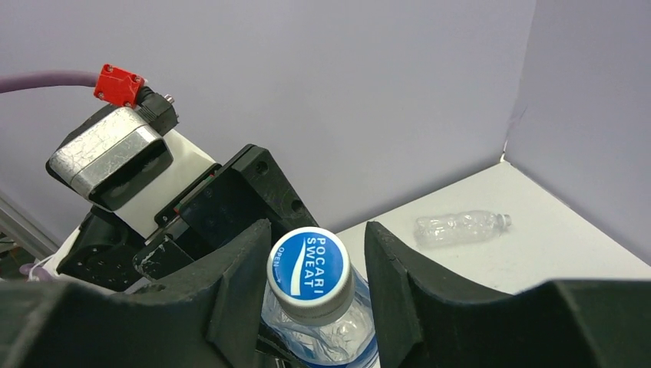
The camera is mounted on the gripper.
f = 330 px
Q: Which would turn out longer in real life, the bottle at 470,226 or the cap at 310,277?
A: bottle
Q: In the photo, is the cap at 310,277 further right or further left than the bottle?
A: left
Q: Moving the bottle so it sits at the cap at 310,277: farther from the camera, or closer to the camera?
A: closer
